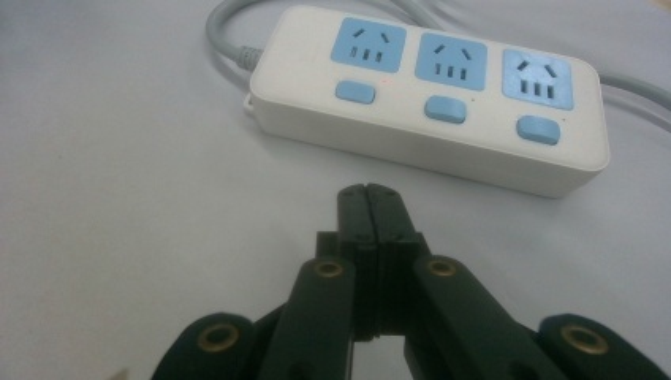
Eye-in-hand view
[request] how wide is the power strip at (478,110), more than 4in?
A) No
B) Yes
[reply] A
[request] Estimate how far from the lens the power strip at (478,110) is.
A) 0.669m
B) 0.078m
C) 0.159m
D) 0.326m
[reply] C
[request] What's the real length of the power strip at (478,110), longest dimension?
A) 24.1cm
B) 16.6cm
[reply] B
